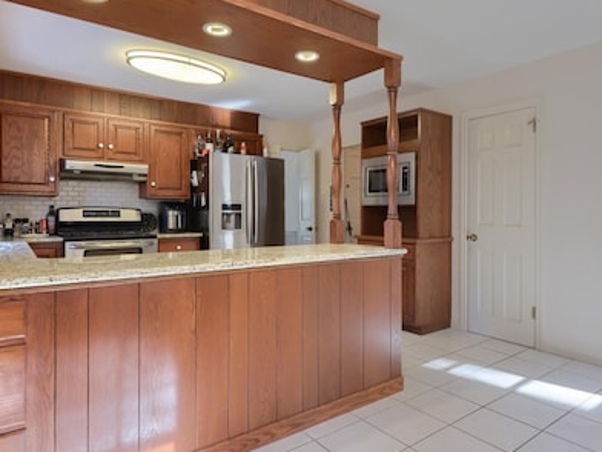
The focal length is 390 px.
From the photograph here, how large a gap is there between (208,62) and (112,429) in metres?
2.80

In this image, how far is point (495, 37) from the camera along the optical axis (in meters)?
2.79

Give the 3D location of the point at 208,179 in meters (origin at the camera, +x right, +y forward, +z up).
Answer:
(-1.03, 4.48, 0.53)

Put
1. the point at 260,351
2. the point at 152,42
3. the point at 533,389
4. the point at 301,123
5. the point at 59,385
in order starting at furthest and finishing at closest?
the point at 301,123 → the point at 152,42 → the point at 533,389 → the point at 260,351 → the point at 59,385

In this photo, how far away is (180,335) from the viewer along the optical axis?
5.66 feet

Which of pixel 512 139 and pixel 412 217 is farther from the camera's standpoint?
pixel 412 217

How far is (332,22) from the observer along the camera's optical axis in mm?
2285

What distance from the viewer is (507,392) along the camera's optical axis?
248 centimetres

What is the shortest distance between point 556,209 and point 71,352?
3390mm

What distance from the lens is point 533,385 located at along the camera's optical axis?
8.49 ft

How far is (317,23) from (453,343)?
282 centimetres

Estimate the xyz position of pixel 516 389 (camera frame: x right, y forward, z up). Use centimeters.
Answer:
(140, 252, -105)

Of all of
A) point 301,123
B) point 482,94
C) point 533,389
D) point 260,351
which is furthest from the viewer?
point 301,123

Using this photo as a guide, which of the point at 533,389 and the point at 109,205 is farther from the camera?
the point at 109,205

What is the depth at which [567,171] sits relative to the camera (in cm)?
304

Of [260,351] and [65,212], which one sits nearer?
[260,351]

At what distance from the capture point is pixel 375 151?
4113 millimetres

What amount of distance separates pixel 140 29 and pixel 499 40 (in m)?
2.48

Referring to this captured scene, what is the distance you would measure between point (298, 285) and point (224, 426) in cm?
73

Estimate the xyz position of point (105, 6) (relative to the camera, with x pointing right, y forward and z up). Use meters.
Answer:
(-0.94, 1.92, 1.06)

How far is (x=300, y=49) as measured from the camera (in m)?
2.38

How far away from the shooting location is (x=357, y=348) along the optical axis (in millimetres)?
2337

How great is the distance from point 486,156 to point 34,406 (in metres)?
3.69
